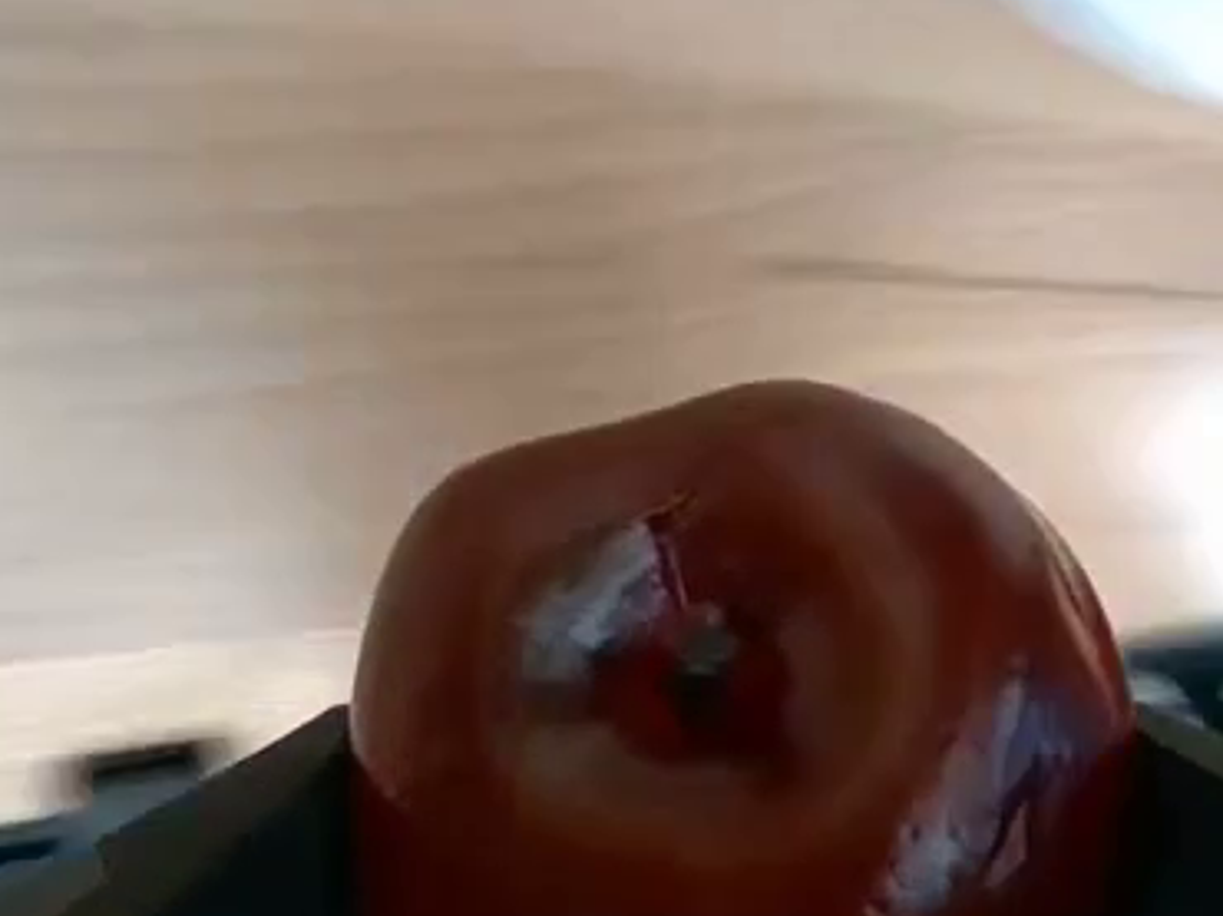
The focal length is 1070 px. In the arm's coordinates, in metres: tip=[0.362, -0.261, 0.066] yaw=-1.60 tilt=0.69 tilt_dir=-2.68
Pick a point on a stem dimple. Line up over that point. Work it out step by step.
Stem dimple: pixel (689, 649)
Spot straight below the gripper: (528, 343)
Error right in the picture ≈ -0.007 m (measured in the arm's xy plane; from this camera angle, the point appears right of the landing spot)
Error up in the picture ≈ 0.027 m (measured in the arm's xy plane; from this camera angle, the point appears below the landing spot)
Picture right, in the arm's axes = (cos(yaw), sin(yaw)) = (cos(-1.60), sin(-1.60)) = (-0.029, -1.000)
Picture up, in the arm's axes = (-sin(yaw), cos(yaw)) = (1.000, -0.029)
Move = error right × picture right + error up × picture up = -0.007 × (-0.029, -1.000) + 0.027 × (1.000, -0.029) = (0.027, 0.006) m
Target = tip + move = (0.362, -0.261) + (0.027, 0.006) = (0.389, -0.255) m
Distance to move = √(0.027² + 0.006²) = 0.028 m
Lined up before moving (within 0.02 m)? 0.028 ≥ 0.02, so no
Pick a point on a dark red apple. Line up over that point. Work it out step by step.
Dark red apple: pixel (718, 739)
Spot straight below the gripper: (528, 343)
Error right in the picture ≈ -0.008 m (measured in the arm's xy plane; from this camera angle, the point appears right of the landing spot)
Error up in the picture ≈ 0.025 m (measured in the arm's xy plane; from this camera angle, the point appears below the landing spot)
Picture right, in the arm's axes = (cos(yaw), sin(yaw)) = (cos(-1.60), sin(-1.60)) = (-0.029, -1.000)
Picture up, in the arm's axes = (-sin(yaw), cos(yaw)) = (1.000, -0.029)
Move = error right × picture right + error up × picture up = -0.008 × (-0.029, -1.000) + 0.025 × (1.000, -0.029) = (0.025, 0.007) m
Target = tip + move = (0.362, -0.261) + (0.025, 0.007) = (0.387, -0.254) m
Distance to move = √(0.025² + 0.007²) = 0.026 m
Lined up before moving (within 0.02 m)? 0.026 ≥ 0.02, so no
